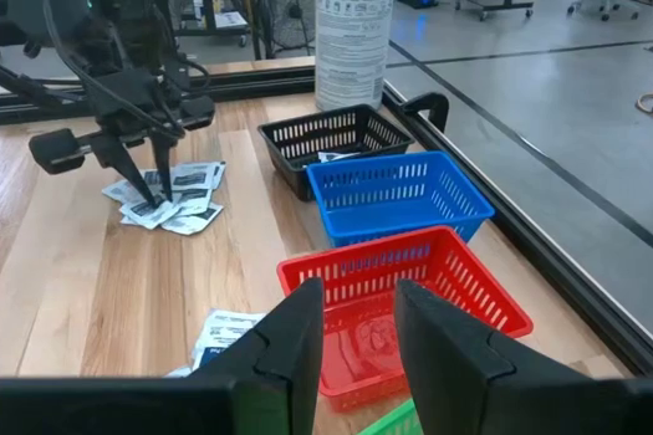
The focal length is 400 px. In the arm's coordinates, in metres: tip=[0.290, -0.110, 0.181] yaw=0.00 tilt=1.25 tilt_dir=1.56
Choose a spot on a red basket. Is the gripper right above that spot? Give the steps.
Red basket: at (424, 255)
Going straight down, the gripper lands: below the picture
Gap right in the picture ≈ 0.084 m
Gap up in the picture ≈ 0.181 m
Picture right, in the arm's axes = (cos(yaw), sin(yaw)) = (cos(0.00), sin(0.00)) = (1.000, 0.000)
Picture up, in the arm's axes = (-sin(yaw), cos(yaw)) = (0.000, 1.000)
Move = gap right × picture right + gap up × picture up = 0.084 × (1.000, 0.000) + 0.181 × (0.000, 1.000) = (0.084, 0.181) m
Target = tip + move = (0.290, -0.110) + (0.084, 0.181) = (0.374, 0.071) m
Length of the move = √(0.084² + 0.181²) = 0.200 m
Lined up (within 0.02 m)? 0.200 ≥ 0.02, so no
